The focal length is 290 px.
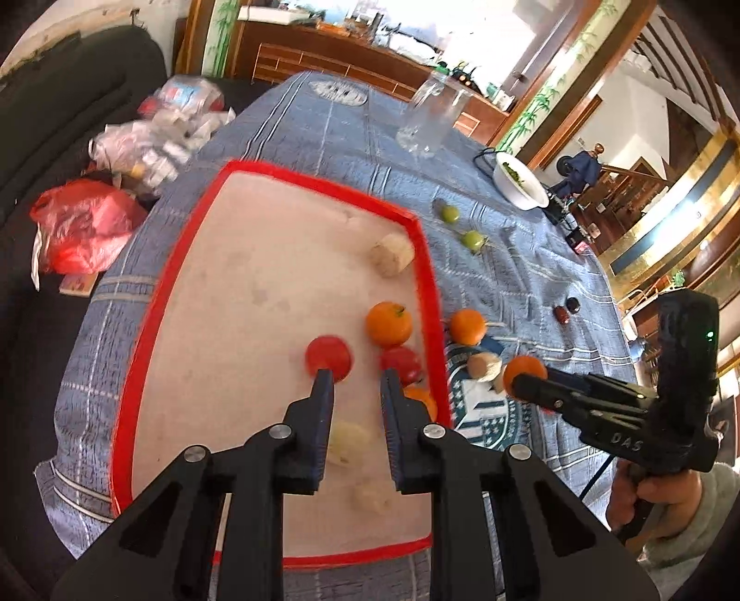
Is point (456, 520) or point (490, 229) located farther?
point (490, 229)

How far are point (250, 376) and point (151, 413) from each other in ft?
0.24

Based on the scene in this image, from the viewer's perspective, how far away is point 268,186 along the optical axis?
0.25 m

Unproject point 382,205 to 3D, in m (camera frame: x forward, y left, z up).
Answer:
(0.280, -0.028, 0.100)

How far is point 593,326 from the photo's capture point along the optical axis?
0.41 m

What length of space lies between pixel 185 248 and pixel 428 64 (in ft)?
3.83

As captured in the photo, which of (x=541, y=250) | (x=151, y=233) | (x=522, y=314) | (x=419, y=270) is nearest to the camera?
(x=151, y=233)

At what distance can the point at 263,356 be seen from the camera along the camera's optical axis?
184mm

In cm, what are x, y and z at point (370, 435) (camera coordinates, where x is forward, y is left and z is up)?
(18.3, -1.0, -9.2)

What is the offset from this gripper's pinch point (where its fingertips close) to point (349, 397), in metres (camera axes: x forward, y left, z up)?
(0.062, 0.004, -0.031)

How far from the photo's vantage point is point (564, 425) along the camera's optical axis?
0.845 ft

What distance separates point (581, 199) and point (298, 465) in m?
4.02

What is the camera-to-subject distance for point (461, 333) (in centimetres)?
24.4

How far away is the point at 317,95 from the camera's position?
1.415ft

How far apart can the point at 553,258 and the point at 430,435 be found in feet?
1.83

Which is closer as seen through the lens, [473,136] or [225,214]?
[225,214]

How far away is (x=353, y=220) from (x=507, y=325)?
211mm

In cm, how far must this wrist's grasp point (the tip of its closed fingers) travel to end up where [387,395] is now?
3.0

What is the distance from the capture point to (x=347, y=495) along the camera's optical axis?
0.16m

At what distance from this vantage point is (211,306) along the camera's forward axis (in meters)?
0.18

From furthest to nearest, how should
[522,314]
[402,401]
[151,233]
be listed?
[522,314], [151,233], [402,401]

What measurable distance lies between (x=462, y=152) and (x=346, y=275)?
50.2cm

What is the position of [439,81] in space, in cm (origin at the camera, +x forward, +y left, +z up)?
(33.1, -13.1, 34.8)

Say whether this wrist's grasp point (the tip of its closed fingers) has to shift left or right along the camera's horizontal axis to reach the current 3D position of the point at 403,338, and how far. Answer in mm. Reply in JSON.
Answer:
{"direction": "right", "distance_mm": 36}

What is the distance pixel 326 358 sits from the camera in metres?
0.17

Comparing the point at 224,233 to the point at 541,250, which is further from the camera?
the point at 541,250

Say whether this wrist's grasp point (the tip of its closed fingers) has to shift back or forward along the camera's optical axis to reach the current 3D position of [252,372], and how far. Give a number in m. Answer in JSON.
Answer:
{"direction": "forward", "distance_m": 0.044}
